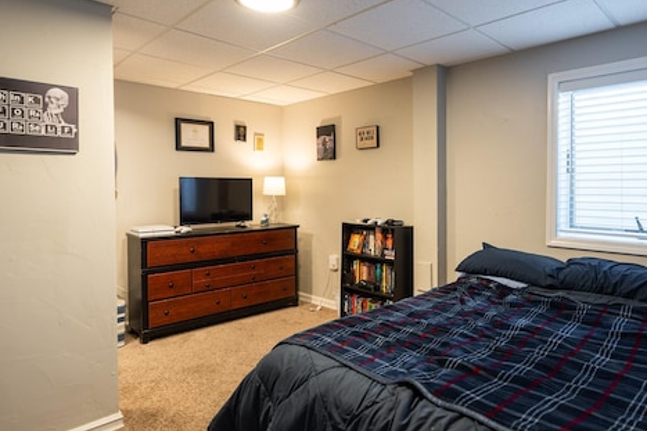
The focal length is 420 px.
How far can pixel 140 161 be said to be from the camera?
167 inches

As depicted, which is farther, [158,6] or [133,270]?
[133,270]

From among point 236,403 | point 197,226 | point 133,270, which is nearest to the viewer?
point 236,403

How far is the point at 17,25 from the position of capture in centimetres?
213

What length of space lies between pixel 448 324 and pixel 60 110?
7.19 ft

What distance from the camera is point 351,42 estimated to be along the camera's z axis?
294 centimetres

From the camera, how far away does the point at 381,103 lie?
13.5ft

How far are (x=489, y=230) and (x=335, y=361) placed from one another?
2.16m

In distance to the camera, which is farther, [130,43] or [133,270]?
[133,270]

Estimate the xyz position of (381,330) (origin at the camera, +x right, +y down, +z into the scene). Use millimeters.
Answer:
(268, 519, 1900)

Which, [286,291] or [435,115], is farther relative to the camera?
[286,291]

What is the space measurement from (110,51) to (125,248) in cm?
226

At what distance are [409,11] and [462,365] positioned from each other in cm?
195

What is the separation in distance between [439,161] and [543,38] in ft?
3.84

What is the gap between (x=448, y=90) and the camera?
352 cm

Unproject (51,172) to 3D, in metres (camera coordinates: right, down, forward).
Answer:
(-1.36, -0.22, 2.24)

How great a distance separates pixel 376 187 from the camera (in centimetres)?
423

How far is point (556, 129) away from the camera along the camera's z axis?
2874 mm

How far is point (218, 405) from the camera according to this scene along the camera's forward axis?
266cm

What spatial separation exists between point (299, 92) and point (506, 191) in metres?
2.40

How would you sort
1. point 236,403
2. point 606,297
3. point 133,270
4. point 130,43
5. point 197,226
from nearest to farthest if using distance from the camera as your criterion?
1. point 236,403
2. point 606,297
3. point 130,43
4. point 133,270
5. point 197,226

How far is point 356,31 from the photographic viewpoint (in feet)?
8.97

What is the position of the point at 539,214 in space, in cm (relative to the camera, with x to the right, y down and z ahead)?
(159, -1, 298)
